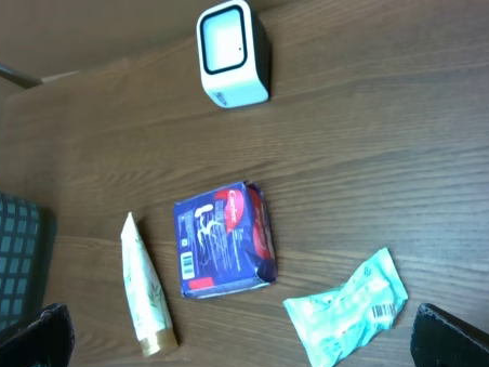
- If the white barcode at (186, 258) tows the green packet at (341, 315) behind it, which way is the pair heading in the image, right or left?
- left
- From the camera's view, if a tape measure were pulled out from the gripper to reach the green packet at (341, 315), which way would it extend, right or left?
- right
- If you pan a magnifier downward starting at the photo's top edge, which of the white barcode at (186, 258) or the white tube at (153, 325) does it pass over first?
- the white barcode
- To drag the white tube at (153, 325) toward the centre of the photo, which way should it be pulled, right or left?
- right
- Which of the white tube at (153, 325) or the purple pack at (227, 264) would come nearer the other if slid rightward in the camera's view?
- the white tube
